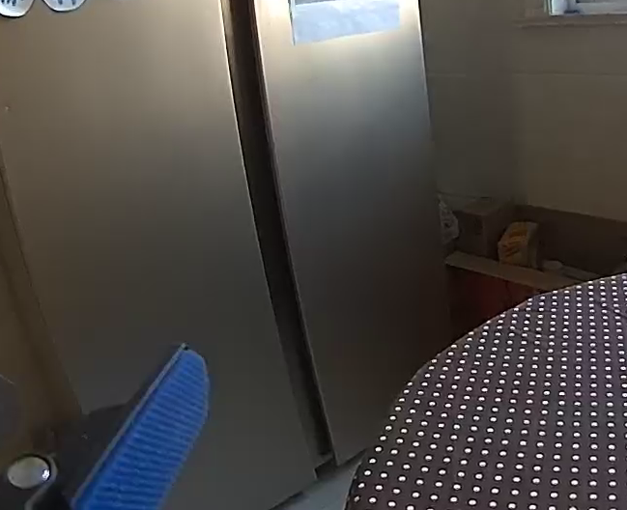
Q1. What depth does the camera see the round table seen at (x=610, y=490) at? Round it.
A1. 0.31 metres

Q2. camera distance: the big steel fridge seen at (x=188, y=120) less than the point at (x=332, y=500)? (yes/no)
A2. Yes

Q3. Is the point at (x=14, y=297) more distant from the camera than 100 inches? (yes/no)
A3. No

